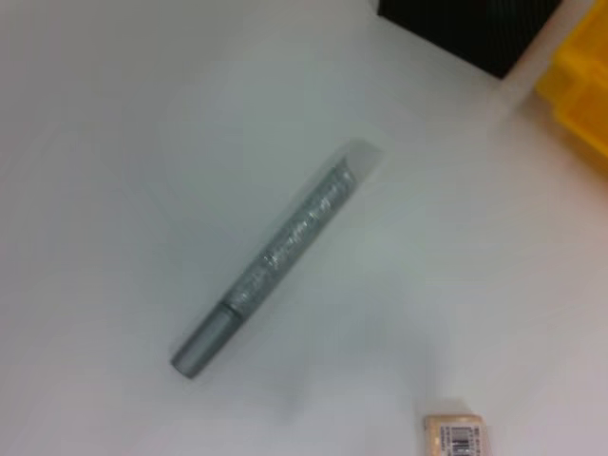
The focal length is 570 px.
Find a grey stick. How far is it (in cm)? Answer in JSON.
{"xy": [276, 257], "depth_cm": 24.6}
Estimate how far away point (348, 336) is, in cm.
25.0
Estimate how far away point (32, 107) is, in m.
0.27
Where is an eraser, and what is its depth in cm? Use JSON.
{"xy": [456, 440], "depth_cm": 23.1}
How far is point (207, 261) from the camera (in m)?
0.26
